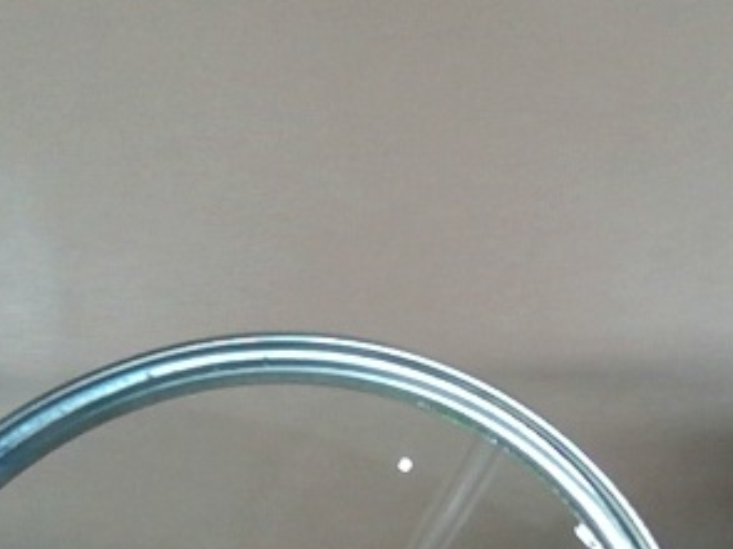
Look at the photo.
camera to pixel (x=572, y=458) longer than camera to pixel (x=339, y=440)? Format: JSON
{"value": false}
camera to pixel (x=607, y=508) longer than camera to pixel (x=351, y=70)? Format: JSON
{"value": false}
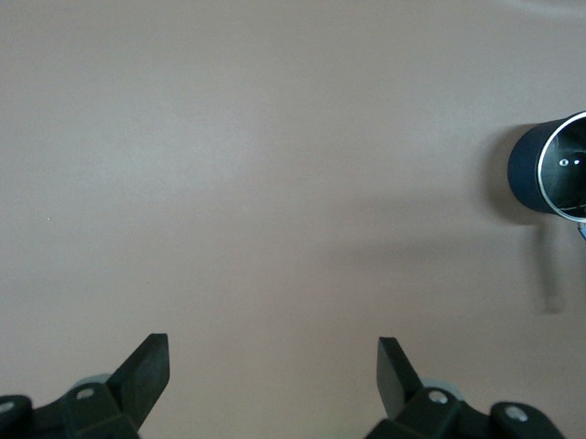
camera to pixel (x=425, y=166) longer than camera to pixel (x=116, y=391)? Format: JSON
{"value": true}
